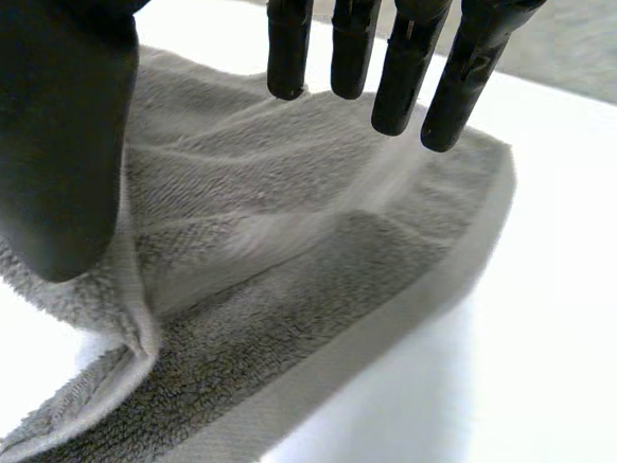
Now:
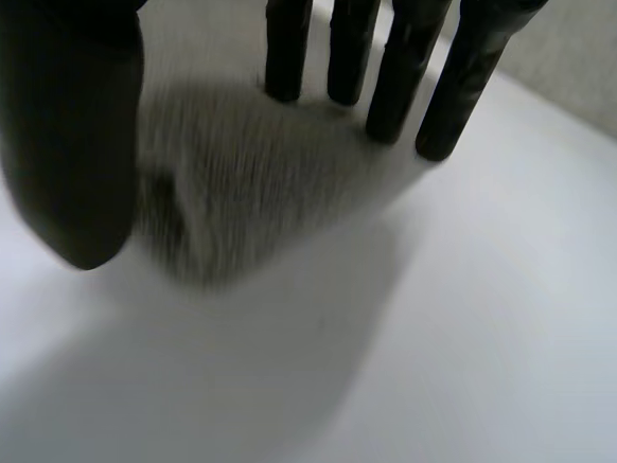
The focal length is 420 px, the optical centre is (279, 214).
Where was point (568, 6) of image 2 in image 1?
out of view
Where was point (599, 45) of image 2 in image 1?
out of view
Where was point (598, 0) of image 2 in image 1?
out of view
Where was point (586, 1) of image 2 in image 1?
out of view
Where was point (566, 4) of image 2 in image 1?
out of view
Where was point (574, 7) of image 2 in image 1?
out of view
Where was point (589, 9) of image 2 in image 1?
out of view
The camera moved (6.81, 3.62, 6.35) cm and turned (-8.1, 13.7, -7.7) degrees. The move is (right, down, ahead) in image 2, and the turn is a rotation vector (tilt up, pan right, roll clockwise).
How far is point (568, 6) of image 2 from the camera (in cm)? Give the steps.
Match in image 1: out of view, so can't triangulate
Depth by eye ~ 49.7 cm
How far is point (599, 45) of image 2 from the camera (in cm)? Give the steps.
Match in image 1: out of view, so can't triangulate
Depth by eye ~ 49.6 cm
